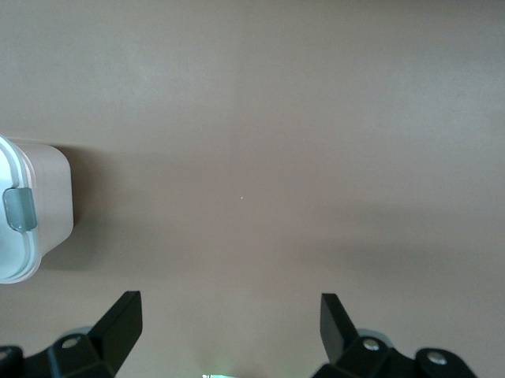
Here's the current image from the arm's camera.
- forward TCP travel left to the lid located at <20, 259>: 0.28 m.
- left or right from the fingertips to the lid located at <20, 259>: Left.
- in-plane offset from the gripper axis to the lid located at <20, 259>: 0.33 m left; 0.08 m down.
